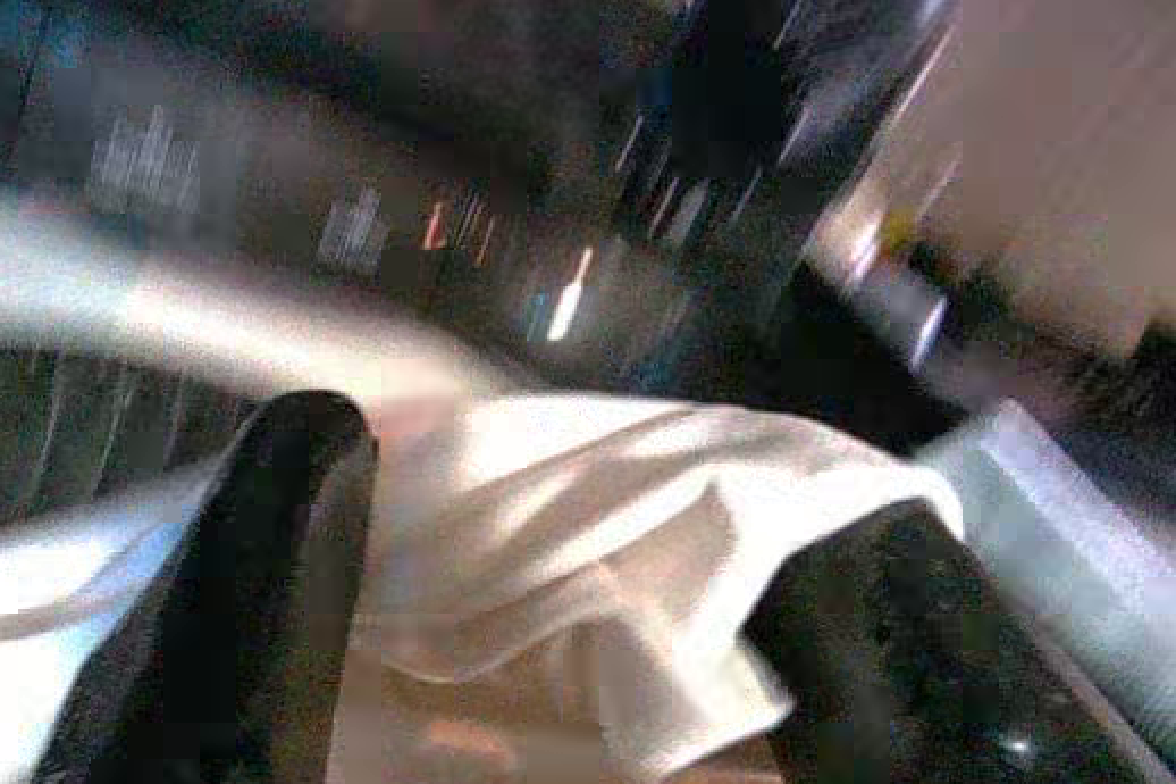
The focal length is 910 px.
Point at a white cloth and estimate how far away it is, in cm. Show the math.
Location: (598, 532)
Edges: (628, 776), (683, 405)
Span in the image = √((683 − 628)² + (776 − 405)²) = 375 px
True span ≈ 3.5 cm
Distance = focal length × true span ÷ span in the image = 910 × 3.5 ÷ 375 = 8.5 cm
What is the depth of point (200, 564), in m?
0.067
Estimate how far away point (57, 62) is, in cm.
32.6
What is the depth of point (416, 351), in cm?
41.6
